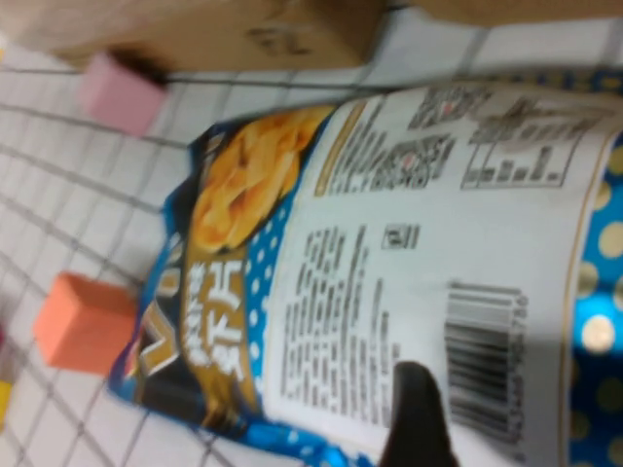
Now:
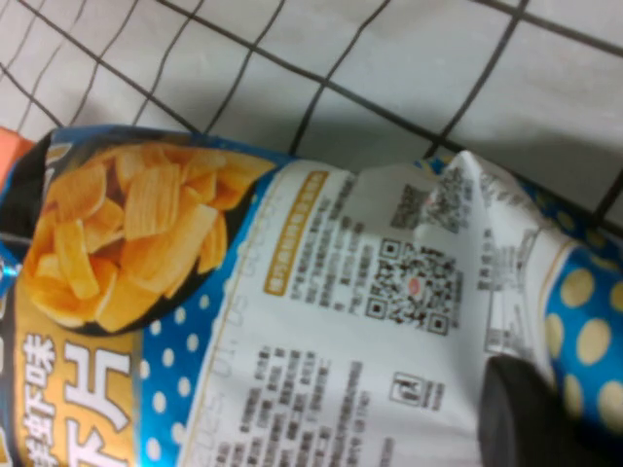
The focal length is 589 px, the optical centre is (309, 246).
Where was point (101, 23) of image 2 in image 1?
[132, 170]
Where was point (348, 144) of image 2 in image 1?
hidden
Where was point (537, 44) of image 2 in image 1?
hidden
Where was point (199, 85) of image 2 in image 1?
hidden
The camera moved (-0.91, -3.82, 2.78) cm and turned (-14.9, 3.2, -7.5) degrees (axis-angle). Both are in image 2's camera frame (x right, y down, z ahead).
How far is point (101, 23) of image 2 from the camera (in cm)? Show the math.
In image 1: (132, 170)
Lens distortion: small
With the camera's turn undone = (132, 170) rotated by (14.9, -3.2, 7.5) degrees = (103, -26)
Parallax in y = -26 - 23 = -49 px
Pixels from centre = -26 - 246 = -272 px
Depth = (focal length × move down - pixels from centre × move ahead) / parallax = (589 × (-3.82) - (-272) × 2.78) / (-49) = (-2249.98 - (-756.16)) / (-49) = -1493.82 / (-49) = 30.5 cm
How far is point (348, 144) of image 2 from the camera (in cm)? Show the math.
In image 1: hidden, so can't triangulate
Estimated depth ≈ 19.5 cm
